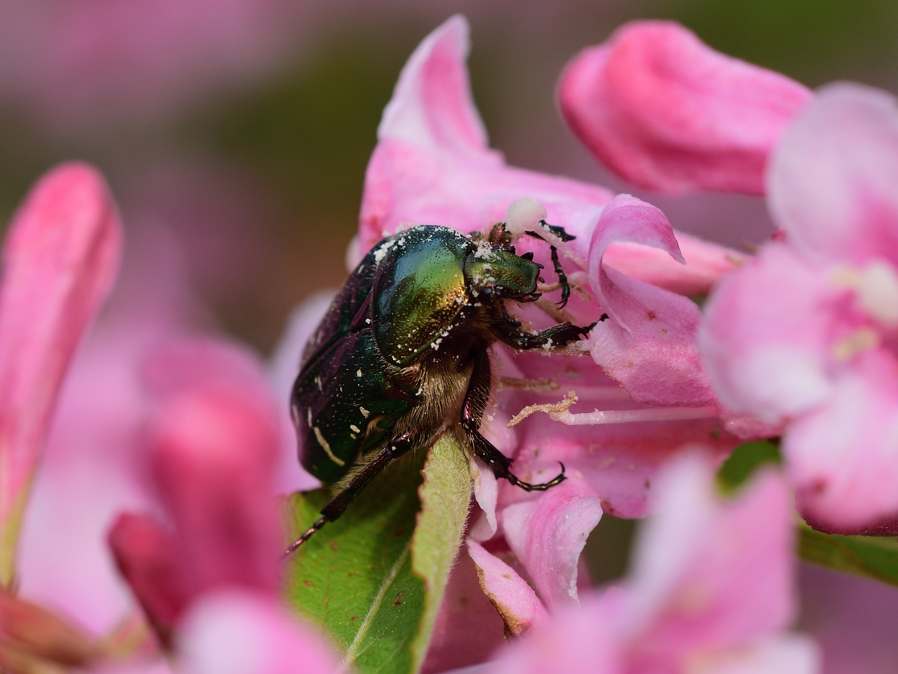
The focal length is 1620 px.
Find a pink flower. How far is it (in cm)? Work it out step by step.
Location: (530, 385)
Opposite edges: (449, 22), (575, 601)
Size in the image = sqrt((575 - 449)^2 + (601 - 22)^2) = 593 px
Real size: about 3.1 cm
Distance = focal length * real size / size in the image = 1620 * 3.1 / 593 = 8.5 cm
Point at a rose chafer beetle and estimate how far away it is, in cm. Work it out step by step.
Location: (413, 354)
Opposite edges: (287, 551), (542, 222)
Size in the image = sqrt((542 - 287)^2 + (551 - 222)^2) = 416 px
Real size: about 2.3 cm
Distance = focal length * real size / size in the image = 1620 * 2.3 / 416 = 9.0 cm
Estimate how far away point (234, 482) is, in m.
0.08
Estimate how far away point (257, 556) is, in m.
0.07
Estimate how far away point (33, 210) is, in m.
0.10
